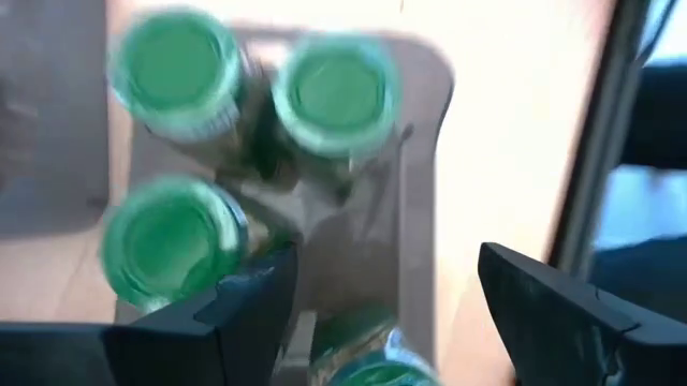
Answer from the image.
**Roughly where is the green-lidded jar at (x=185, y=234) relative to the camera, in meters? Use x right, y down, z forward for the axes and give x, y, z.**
-0.050, 0.012, 0.108

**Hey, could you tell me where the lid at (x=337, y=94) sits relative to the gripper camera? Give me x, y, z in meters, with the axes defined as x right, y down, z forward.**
-0.003, -0.034, 0.116

